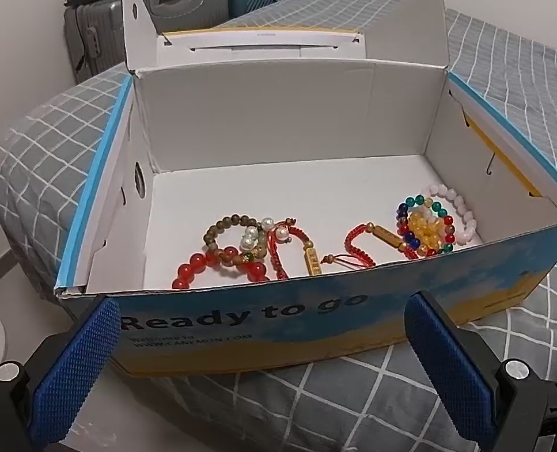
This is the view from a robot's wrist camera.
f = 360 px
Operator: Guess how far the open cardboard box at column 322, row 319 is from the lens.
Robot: About 18.2 centimetres.
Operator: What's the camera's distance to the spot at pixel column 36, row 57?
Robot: I'd estimate 71.2 centimetres.
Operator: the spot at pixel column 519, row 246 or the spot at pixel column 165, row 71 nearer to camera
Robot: The spot at pixel column 519, row 246, it seems.
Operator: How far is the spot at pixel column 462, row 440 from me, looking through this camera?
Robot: That's 19.0 centimetres.
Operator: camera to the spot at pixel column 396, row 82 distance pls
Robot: It's about 33.6 centimetres away.
